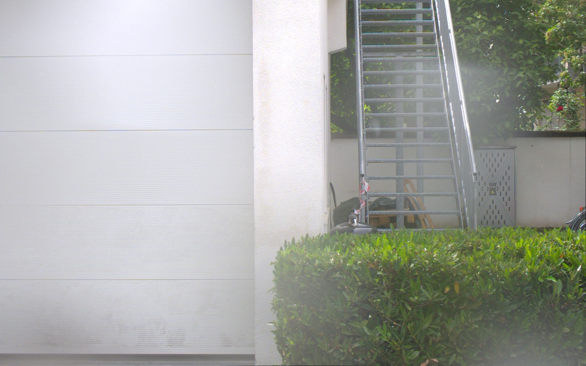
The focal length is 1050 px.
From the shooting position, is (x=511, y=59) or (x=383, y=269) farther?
(x=511, y=59)

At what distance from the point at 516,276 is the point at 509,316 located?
0.24 metres

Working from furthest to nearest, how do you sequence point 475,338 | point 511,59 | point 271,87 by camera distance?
point 511,59 > point 271,87 > point 475,338

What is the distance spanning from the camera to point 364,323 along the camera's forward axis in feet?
19.0

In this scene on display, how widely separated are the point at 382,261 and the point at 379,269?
121 millimetres

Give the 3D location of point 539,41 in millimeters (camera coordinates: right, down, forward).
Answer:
(4493, -2487, 18901)

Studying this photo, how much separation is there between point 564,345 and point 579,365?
17 centimetres

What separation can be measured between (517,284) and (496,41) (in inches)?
517

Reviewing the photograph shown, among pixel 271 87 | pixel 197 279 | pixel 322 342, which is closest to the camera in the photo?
pixel 322 342

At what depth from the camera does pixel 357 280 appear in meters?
5.78

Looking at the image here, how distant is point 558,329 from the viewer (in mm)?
5813

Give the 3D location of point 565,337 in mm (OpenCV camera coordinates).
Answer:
(1501, 859, 5727)

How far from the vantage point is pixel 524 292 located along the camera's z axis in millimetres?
5715

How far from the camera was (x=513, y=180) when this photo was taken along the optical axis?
1825 cm

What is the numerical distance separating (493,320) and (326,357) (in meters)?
0.94

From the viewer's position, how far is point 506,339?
5.93 meters

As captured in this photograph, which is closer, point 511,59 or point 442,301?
point 442,301

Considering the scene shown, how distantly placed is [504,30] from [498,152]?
84.1 inches

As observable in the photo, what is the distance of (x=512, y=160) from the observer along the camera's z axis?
18296 millimetres

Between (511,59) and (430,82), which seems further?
(511,59)

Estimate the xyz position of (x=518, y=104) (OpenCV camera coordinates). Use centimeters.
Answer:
(408, -133, 1873)

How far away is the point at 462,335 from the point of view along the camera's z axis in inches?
224

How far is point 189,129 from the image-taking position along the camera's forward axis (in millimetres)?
8544
